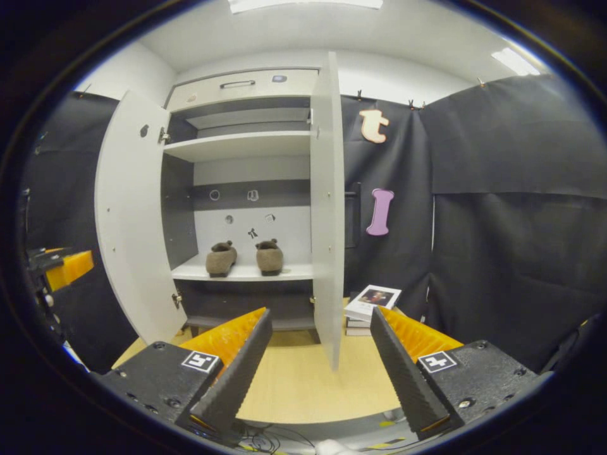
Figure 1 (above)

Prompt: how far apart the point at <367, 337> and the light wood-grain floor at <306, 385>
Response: Approx. 32.9 cm

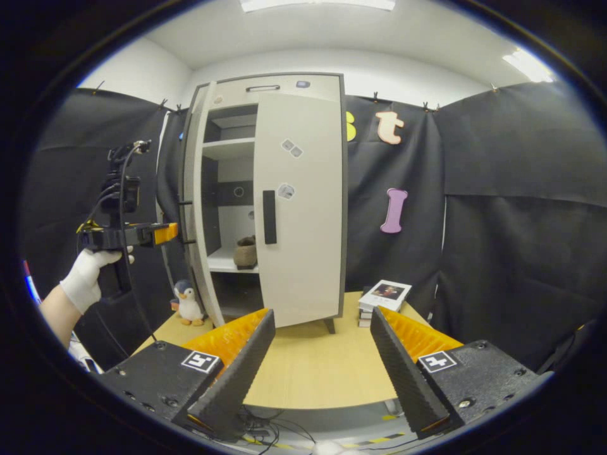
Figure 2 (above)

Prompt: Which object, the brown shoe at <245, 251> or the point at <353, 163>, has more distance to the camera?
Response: The point at <353, 163>

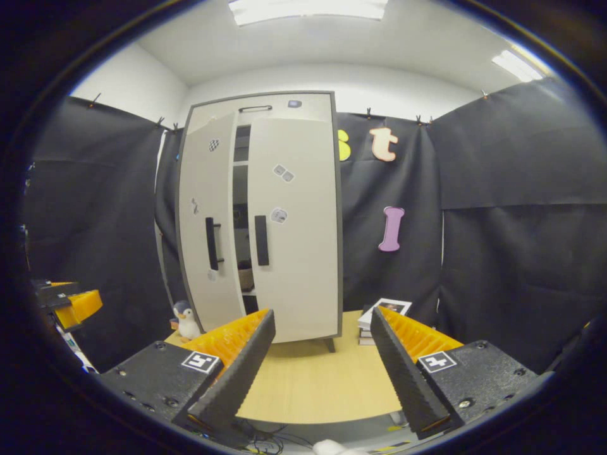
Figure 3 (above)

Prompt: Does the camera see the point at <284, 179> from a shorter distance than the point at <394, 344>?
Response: Nope

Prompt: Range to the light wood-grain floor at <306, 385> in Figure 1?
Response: Approx. 41.5 cm

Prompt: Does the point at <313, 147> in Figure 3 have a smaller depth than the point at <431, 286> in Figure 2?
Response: Yep

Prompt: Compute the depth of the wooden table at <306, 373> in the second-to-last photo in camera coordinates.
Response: Approx. 47.7 cm

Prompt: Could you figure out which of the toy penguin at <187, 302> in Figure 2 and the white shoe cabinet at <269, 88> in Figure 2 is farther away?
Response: The toy penguin

